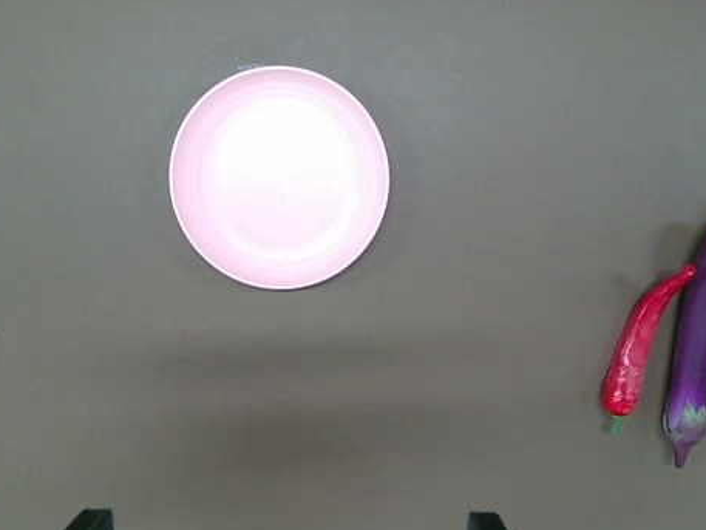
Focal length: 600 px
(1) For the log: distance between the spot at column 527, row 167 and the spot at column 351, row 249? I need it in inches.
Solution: About 7.4 inches
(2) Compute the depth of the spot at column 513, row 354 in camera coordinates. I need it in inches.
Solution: About 23.6 inches
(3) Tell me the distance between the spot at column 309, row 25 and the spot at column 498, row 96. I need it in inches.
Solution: About 7.4 inches
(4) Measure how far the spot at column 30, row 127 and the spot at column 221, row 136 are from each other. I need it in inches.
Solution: About 7.0 inches
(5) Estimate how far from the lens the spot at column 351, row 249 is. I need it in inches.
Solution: About 21.9 inches
